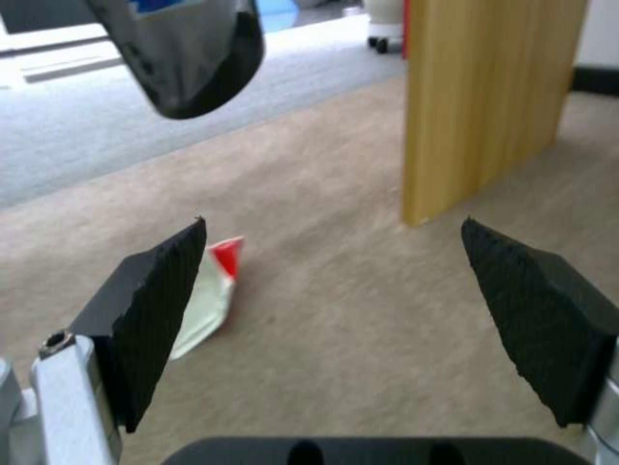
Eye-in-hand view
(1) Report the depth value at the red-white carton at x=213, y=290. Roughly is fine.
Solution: 34 cm
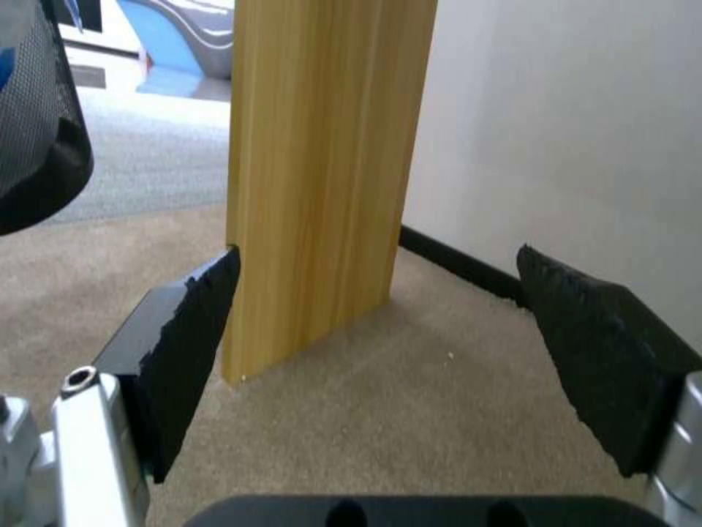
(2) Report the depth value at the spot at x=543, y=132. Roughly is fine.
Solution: 82 cm
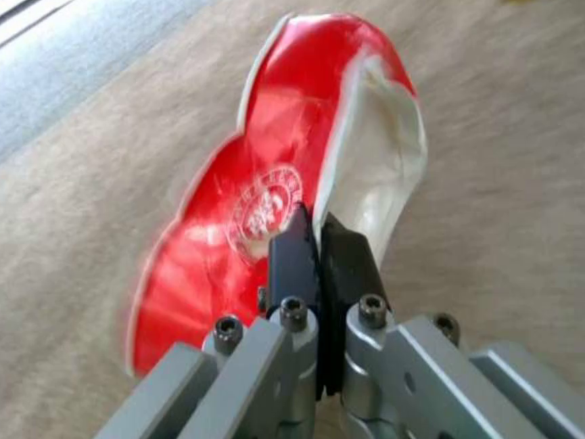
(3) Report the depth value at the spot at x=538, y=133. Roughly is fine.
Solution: 19 cm
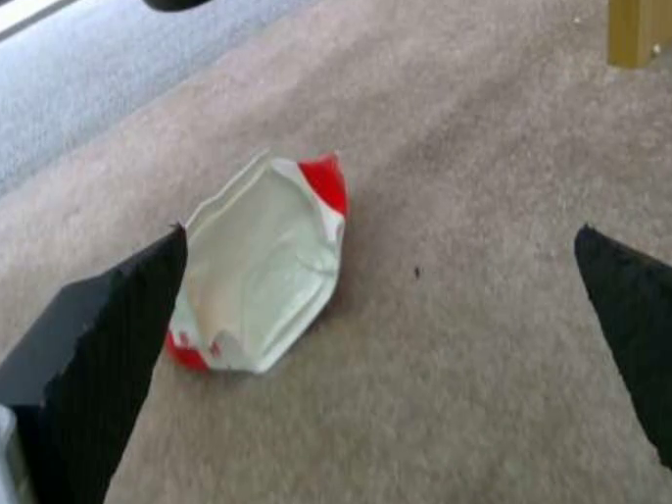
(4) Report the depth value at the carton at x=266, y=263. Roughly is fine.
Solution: 29 cm
